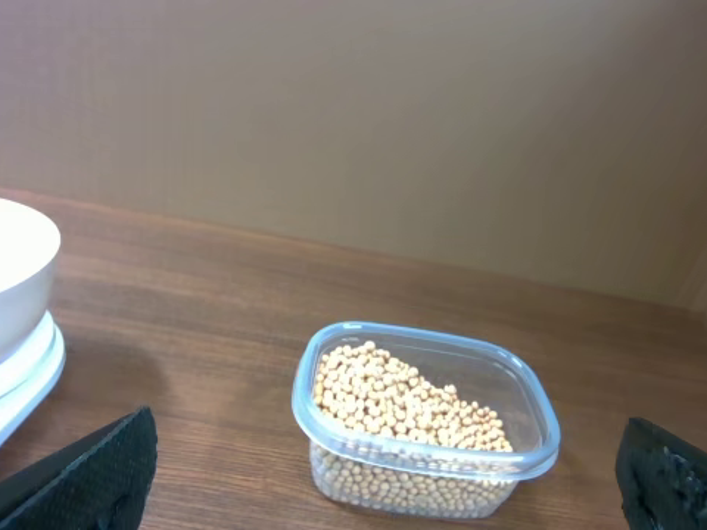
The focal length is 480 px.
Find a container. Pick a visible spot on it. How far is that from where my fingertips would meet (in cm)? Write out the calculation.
Where the fingertips would meet: at (387, 439), depth ≈ 9.5 cm
Container: at (385, 473), depth ≈ 26.2 cm
Forward = object depth − fingertip depth = 26.2 − 9.5 = 16.7 cm
Right of the fingertips ≈ -0.1 cm
Down from the fingertips ≈ 8.0 cm
Total distance = √(forward² + right² + down²) = √(16.7² + (-0.1)² + 8.0²) = 18.5 cm
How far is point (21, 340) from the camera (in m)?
0.285
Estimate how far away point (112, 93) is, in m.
0.547
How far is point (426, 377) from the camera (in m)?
0.343
